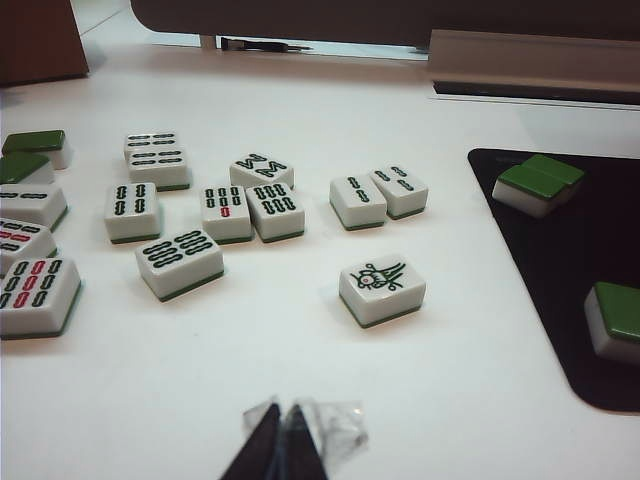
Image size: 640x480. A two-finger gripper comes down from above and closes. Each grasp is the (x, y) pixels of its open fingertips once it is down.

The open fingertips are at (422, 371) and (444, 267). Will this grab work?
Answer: No

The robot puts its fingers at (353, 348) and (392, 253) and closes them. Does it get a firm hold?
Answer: Yes

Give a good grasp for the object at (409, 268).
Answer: [[331, 262], [439, 336]]

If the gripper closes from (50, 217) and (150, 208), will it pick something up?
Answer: No

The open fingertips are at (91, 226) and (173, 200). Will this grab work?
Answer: Yes

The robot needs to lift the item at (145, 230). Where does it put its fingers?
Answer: [[94, 224], [177, 214]]

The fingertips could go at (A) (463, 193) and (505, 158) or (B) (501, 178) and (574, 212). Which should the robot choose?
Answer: B

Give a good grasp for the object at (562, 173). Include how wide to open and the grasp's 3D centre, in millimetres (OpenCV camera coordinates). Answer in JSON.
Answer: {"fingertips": [[480, 181], [589, 211]], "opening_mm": 87, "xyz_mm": [171, -38, 382]}

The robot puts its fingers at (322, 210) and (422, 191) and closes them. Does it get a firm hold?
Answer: Yes

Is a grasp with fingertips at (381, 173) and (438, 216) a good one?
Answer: Yes

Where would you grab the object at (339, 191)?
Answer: [[332, 220], [435, 210]]

